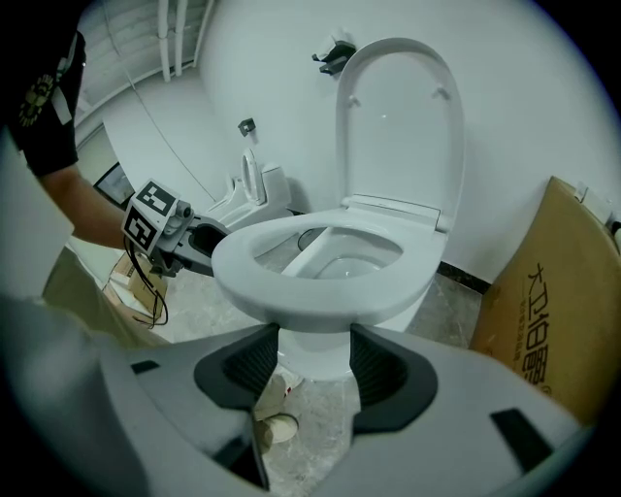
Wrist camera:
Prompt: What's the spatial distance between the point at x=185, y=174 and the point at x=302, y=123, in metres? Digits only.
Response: 2.042

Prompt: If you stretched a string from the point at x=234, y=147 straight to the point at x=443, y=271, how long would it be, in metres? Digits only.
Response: 2.660

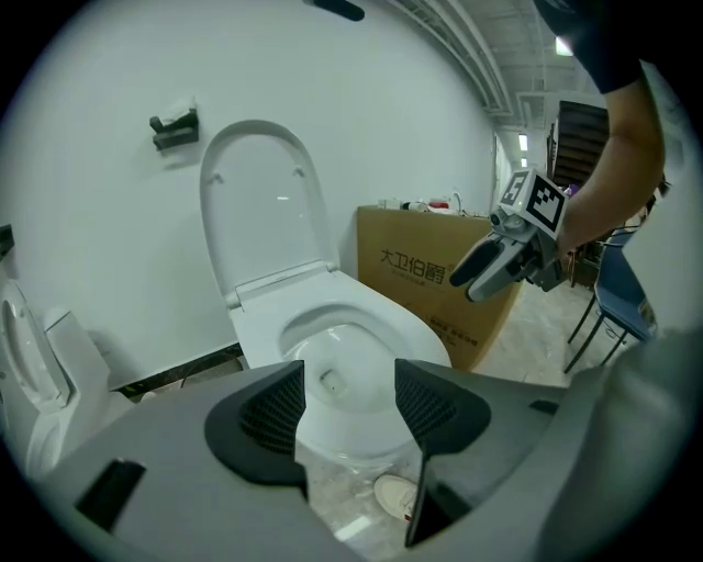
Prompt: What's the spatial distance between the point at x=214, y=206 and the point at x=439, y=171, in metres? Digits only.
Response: 1.738

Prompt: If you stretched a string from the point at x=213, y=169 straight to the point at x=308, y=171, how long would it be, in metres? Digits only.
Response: 0.298

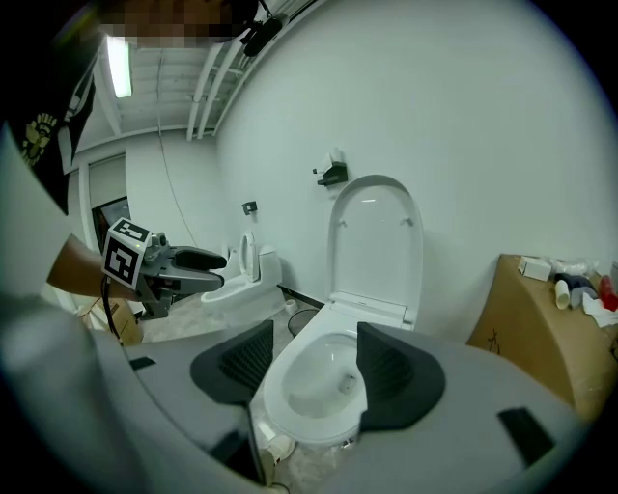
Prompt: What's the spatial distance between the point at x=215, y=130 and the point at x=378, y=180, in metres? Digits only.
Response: 2.780

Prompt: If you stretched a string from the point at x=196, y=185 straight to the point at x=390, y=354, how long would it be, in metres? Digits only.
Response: 2.911

